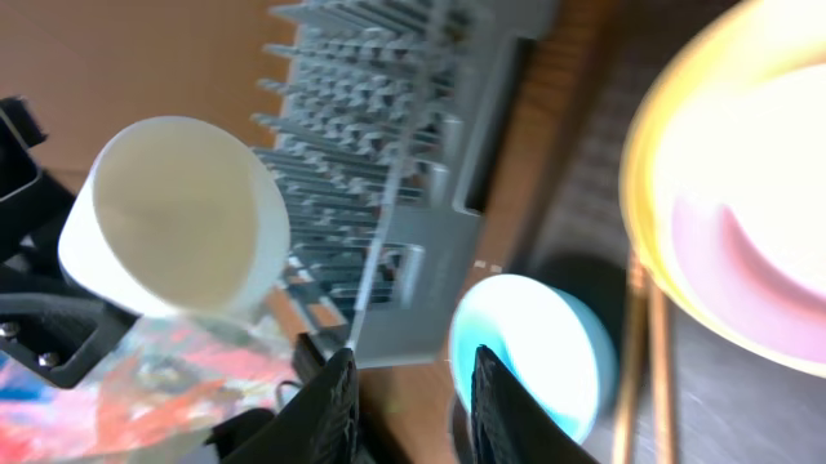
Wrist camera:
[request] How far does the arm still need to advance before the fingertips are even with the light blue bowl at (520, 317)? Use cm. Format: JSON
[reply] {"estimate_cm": 19.3}
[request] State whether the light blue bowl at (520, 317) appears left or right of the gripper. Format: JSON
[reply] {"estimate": "right"}
